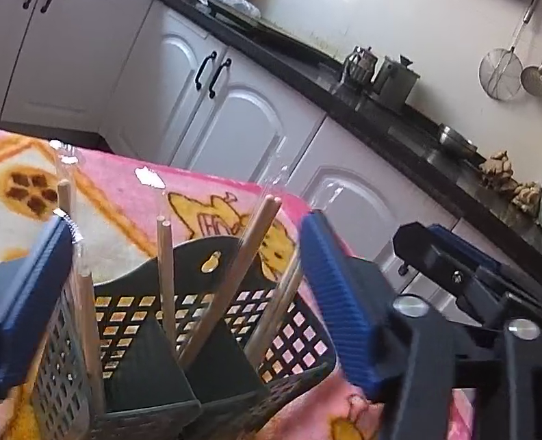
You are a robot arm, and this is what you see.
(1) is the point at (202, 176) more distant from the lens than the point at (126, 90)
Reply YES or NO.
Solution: NO
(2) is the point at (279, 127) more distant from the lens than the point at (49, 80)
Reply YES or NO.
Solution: NO
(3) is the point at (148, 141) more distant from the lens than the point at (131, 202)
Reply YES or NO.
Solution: YES
